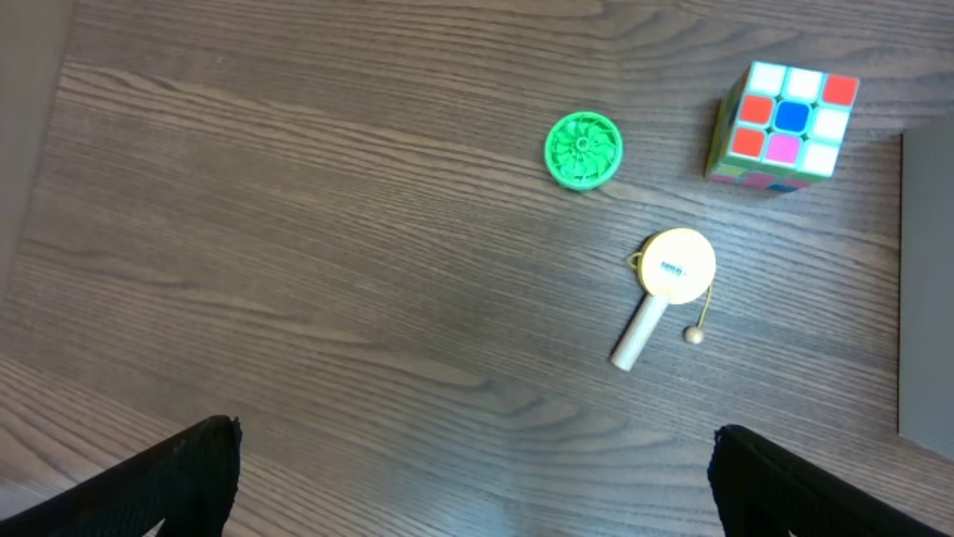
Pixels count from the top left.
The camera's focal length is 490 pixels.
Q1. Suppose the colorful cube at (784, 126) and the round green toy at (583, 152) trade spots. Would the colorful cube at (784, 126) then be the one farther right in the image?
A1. no

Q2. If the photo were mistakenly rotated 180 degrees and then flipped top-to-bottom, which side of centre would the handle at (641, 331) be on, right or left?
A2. left

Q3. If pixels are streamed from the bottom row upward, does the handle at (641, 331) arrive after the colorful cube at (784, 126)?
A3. no

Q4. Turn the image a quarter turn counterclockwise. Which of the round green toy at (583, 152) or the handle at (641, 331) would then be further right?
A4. the handle

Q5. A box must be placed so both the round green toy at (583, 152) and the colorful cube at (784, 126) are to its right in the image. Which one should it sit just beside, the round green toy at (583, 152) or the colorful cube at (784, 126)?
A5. the round green toy

